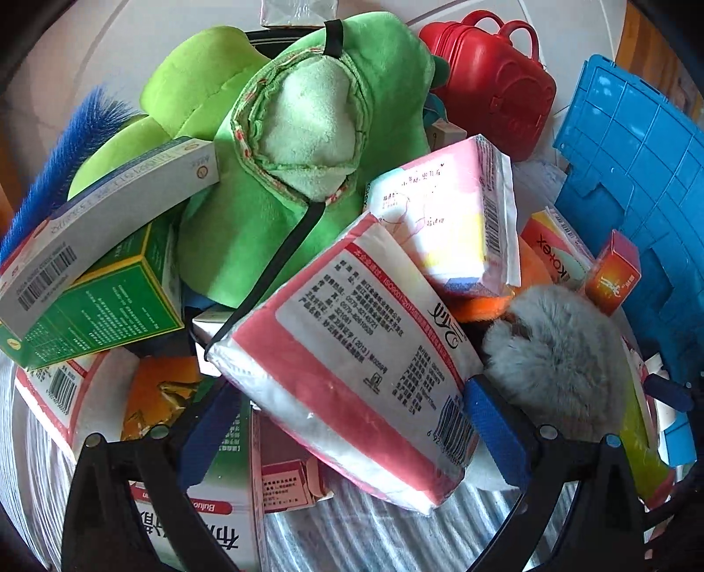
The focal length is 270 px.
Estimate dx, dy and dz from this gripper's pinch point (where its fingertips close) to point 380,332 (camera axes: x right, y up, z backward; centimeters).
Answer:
(1.0, 2.4, 4.3)

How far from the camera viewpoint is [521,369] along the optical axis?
0.086 metres

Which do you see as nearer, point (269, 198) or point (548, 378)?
point (548, 378)

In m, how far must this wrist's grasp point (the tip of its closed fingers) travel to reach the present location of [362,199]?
0.091

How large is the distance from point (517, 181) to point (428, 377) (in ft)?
1.520

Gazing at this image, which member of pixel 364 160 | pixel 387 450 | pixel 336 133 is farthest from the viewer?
pixel 364 160

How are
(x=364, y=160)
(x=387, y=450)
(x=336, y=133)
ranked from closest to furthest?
(x=387, y=450), (x=336, y=133), (x=364, y=160)

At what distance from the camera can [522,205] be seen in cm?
33.6

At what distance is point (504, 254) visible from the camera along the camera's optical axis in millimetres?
97

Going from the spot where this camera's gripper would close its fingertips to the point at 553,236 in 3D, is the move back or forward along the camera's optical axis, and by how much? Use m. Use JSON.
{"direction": "forward", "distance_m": 0.045}

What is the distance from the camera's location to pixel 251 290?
109 millimetres

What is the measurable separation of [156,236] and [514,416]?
0.164 m

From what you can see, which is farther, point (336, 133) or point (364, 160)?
point (364, 160)

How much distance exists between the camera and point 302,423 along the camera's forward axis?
0.070m

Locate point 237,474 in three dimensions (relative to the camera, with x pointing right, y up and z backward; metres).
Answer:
(-0.053, -0.083, -0.099)

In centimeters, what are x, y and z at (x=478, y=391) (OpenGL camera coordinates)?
(5.0, -3.7, -9.4)

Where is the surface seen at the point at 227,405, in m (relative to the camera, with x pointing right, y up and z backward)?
(-0.047, -0.041, -0.089)

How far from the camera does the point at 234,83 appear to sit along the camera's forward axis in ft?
0.352

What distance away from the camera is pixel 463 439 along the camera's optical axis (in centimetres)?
9.5

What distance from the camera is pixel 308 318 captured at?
7.6 cm

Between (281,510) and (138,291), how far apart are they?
0.129m

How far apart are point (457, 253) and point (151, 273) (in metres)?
0.128

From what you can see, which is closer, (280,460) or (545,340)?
(545,340)

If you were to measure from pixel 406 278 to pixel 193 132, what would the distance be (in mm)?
140

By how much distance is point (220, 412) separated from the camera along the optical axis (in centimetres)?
8.3

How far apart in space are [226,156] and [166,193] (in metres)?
0.036

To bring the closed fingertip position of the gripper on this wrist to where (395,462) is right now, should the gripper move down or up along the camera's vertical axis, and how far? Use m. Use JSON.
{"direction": "down", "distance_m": 0.018}
